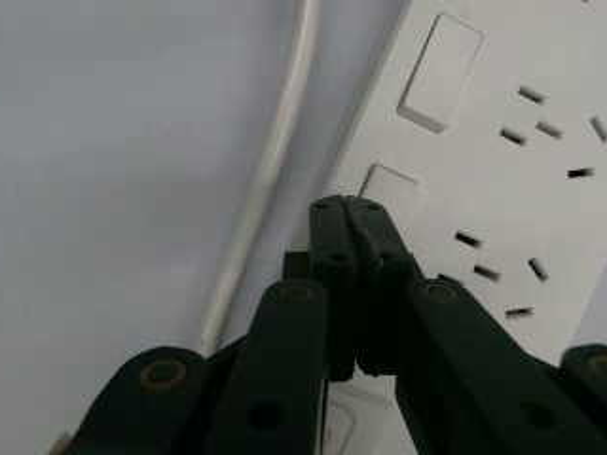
The rocker switch located at (439,74): how wide? Measure in mm.
~13 mm
What is the true 3D distance from the small square button located at (391,181) to the rocker switch located at (439,74)? Measure in mm.
~31 mm
How long is it, the rocker switch located at (439,74)? Measure in mm.
~30 mm
Tell me the distance from the viewpoint to the power strip located at (518,190). Measure in mm.
~116 mm
